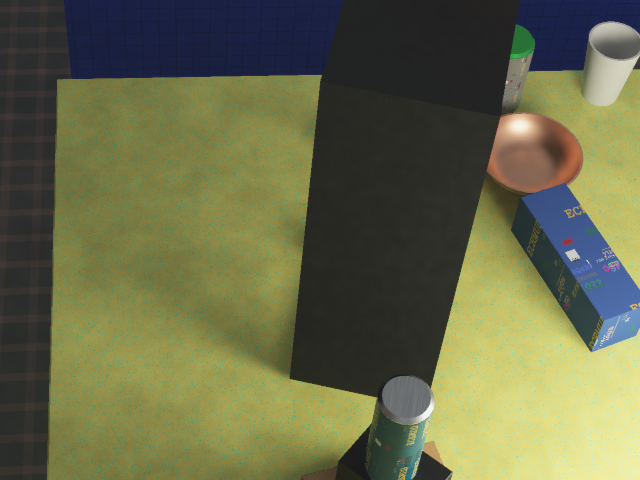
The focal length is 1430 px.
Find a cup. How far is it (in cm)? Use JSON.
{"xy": [608, 61], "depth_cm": 192.6}
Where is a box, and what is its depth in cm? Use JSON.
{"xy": [578, 266], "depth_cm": 174.8}
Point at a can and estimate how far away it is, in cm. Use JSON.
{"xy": [398, 428], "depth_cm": 130.5}
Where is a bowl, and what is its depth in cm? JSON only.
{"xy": [533, 153], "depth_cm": 194.2}
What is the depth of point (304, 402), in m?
1.686
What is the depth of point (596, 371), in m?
1.742
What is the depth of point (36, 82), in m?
2.813
